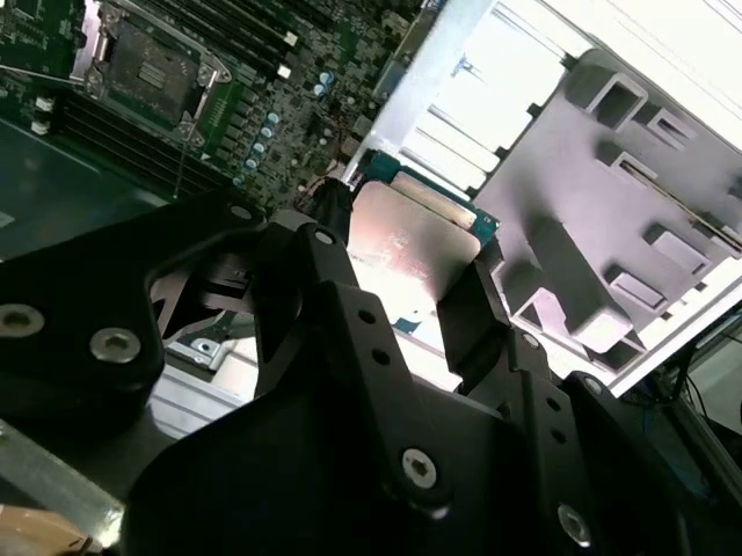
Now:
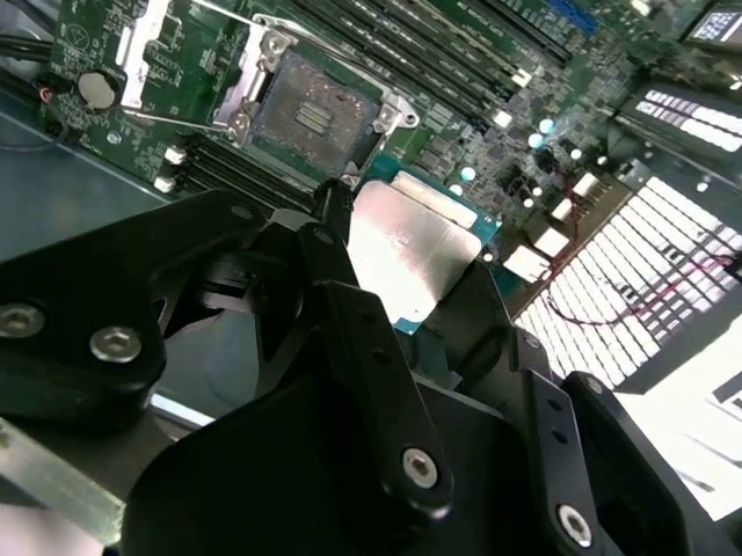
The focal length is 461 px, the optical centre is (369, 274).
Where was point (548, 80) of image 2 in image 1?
[324, 42]
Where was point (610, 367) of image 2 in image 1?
hidden
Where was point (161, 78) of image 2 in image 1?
[32, 43]
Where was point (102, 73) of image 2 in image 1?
out of view
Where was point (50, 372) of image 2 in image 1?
on the gripper
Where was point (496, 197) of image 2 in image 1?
[304, 139]
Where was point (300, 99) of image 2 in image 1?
[139, 59]
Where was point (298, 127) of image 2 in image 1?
[141, 83]
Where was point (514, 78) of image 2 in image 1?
[285, 39]
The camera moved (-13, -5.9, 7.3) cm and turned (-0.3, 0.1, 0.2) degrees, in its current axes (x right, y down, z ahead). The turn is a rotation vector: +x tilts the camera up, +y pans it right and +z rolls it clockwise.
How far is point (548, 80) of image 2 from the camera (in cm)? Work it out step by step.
Same point in image 1: (324, 42)
Lens distortion: small
Without the rotation = (324, 42) rotated by (0.3, -0.1, -0.2) degrees = (322, 39)
Disparity in x = 322 − 548 = -226 px
Pixels from centre = 322 − 369 = -47 px
Depth = (focal length × move right − pixels from centre × move ahead) ÷ disparity = (461 × (-13) − (-47) × 7.3) ÷ (-226) = (-5993 − (-343.1)) ÷ (-226) = -5649.9 ÷ (-226) = 25.0 cm
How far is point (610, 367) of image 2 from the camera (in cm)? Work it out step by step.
Same point in image 1: hidden, so can't triangulate
Estimated depth ≈ 19.7 cm
